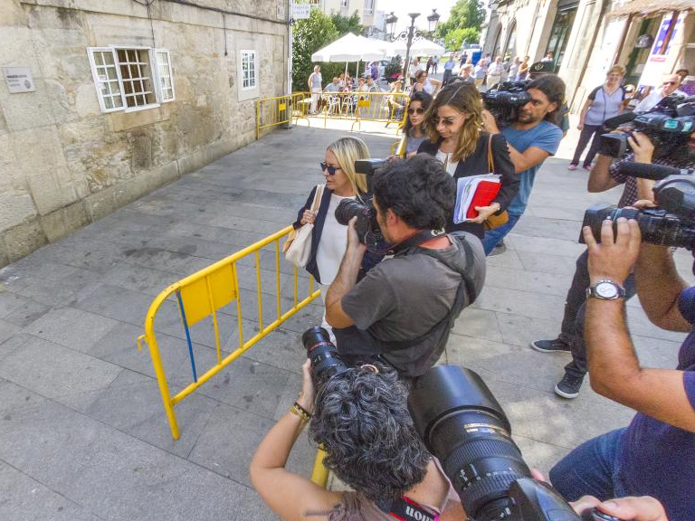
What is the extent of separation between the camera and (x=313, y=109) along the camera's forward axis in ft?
49.5

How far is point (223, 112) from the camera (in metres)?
9.09

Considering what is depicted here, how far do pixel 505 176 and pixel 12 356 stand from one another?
14.3 ft

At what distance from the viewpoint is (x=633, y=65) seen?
37.5ft

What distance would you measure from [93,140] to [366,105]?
388 inches

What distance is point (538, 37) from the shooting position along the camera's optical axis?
60.7ft

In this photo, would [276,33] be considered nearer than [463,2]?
Yes

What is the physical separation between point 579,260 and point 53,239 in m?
6.44

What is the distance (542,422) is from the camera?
2660mm

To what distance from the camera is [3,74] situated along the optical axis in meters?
4.53

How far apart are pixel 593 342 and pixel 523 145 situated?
2.47 metres

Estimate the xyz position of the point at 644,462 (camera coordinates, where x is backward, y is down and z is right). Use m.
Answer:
(-1.28, 0.70, 1.02)

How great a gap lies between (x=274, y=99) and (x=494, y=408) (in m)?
11.7

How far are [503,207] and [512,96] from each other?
102 centimetres

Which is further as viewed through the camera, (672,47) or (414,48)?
(414,48)

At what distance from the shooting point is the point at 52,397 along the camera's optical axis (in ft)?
9.75

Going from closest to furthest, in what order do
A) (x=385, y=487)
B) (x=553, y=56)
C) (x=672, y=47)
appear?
(x=385, y=487), (x=672, y=47), (x=553, y=56)

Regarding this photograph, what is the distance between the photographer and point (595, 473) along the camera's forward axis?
1.52 meters

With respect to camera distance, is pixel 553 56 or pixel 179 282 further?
pixel 553 56

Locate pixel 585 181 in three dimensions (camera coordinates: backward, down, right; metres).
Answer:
(-7.28, -1.54, 4.66)

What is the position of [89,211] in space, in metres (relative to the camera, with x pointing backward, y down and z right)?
(-5.97, -0.76, -3.95)

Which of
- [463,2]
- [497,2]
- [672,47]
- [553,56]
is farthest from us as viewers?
[463,2]

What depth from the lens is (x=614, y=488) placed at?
4.63ft
